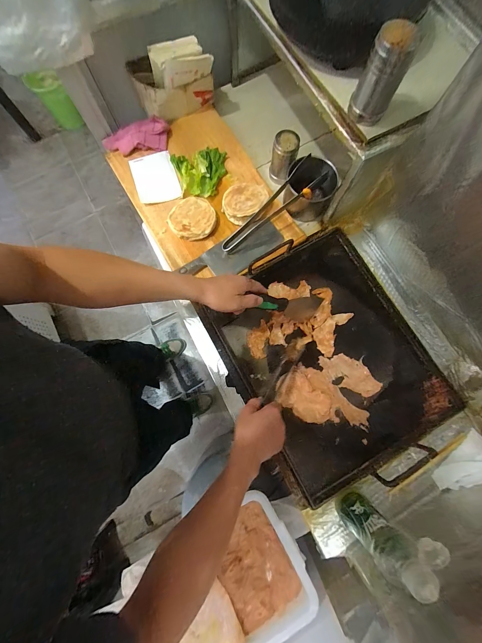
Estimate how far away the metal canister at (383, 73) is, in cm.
41.5
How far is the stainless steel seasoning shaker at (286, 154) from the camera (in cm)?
66.9
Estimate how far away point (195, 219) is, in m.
0.644
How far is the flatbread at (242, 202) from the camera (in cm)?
66.1
